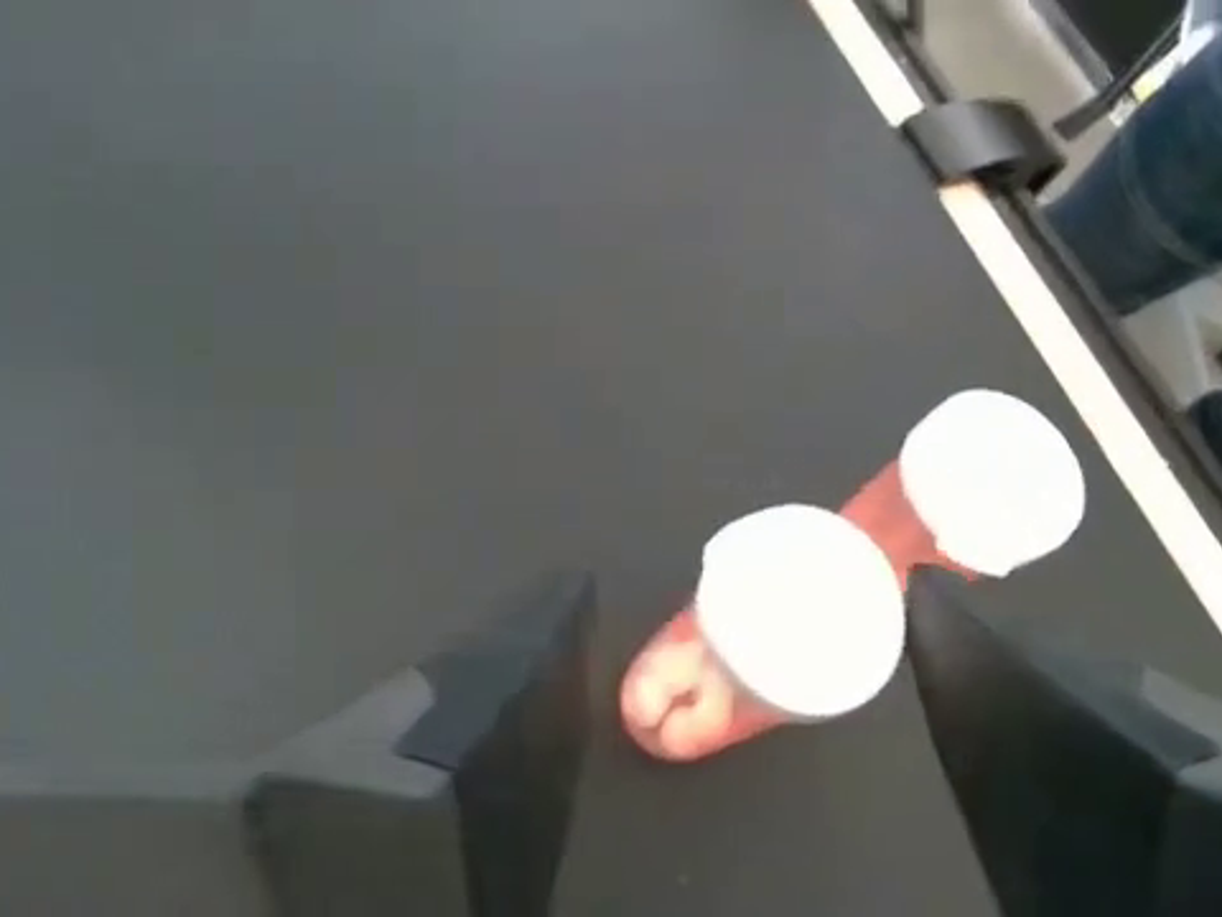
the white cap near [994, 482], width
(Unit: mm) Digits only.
25
